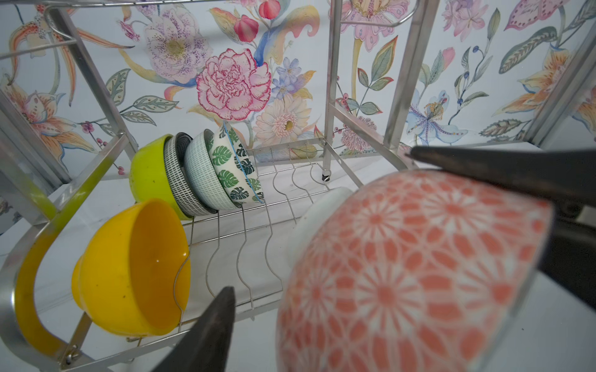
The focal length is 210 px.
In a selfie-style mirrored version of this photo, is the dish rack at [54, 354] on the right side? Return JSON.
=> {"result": "yes"}
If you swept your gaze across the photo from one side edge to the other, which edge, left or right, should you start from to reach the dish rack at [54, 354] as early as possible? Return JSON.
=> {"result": "left"}
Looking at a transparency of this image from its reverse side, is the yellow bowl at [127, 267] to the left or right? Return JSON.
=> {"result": "right"}
